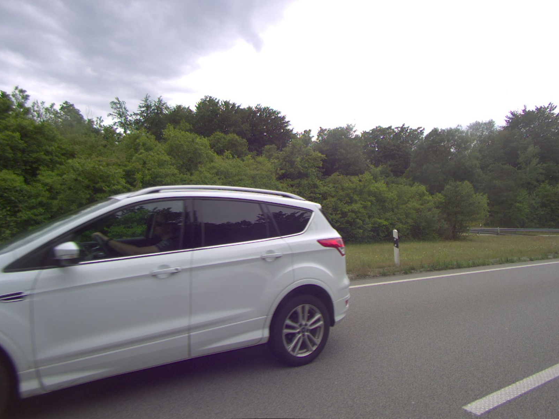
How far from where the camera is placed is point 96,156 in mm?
15473

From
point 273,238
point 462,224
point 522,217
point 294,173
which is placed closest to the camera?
point 273,238

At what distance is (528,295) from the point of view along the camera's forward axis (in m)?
6.57

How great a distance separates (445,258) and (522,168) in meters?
61.5

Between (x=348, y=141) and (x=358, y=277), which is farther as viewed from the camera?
(x=348, y=141)

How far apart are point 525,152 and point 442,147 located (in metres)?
15.7

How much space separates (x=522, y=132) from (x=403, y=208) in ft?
178

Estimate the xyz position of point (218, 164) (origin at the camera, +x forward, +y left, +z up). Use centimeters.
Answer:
(1897, 338, 240)

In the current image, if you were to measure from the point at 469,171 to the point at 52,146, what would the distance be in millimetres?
56693

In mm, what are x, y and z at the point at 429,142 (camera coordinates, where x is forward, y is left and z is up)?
(56327, -24316, 10352)

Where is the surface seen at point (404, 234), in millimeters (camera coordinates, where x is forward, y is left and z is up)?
(4407, -1583, -310)

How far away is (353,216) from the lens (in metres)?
3.92

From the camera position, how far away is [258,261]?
3.17m

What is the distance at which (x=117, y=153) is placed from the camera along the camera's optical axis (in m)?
16.9

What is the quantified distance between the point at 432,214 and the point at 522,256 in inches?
594

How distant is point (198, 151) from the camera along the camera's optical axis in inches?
751

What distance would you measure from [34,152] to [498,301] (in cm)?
1694

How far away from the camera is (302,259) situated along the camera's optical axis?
3.39 meters

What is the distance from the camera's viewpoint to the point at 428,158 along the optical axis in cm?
5555

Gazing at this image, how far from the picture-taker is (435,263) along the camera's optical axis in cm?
988

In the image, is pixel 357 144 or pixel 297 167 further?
pixel 357 144

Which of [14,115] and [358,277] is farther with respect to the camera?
[14,115]

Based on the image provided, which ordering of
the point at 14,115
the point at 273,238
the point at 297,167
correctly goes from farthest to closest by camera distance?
the point at 297,167 → the point at 14,115 → the point at 273,238
